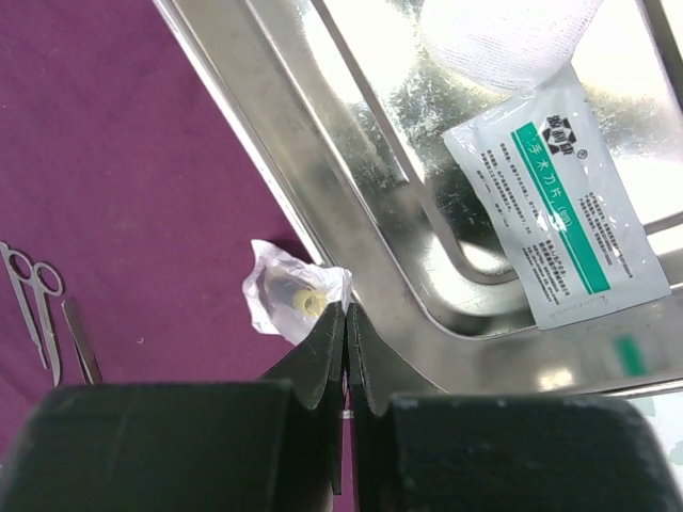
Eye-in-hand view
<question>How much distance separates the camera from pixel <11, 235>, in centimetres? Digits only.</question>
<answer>30.1</answer>
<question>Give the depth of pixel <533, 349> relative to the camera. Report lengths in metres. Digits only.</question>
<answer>0.181</answer>
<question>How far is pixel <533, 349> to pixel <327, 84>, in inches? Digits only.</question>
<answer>5.6</answer>
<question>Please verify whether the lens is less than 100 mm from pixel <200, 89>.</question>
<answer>No.</answer>
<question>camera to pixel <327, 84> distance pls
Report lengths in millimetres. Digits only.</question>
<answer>171</answer>
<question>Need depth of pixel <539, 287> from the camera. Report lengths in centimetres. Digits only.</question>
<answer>16.9</answer>
